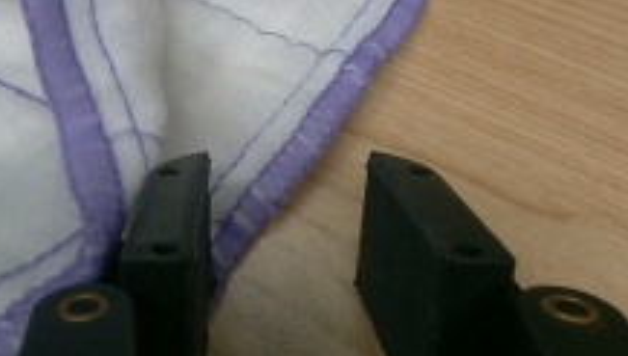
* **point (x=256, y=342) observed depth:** 10.4 centimeters
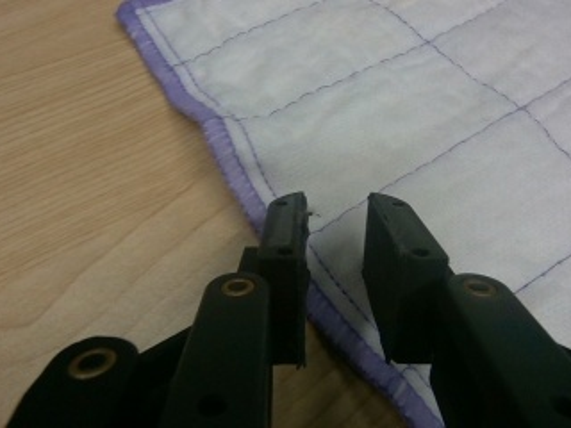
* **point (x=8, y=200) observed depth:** 12.7 centimeters
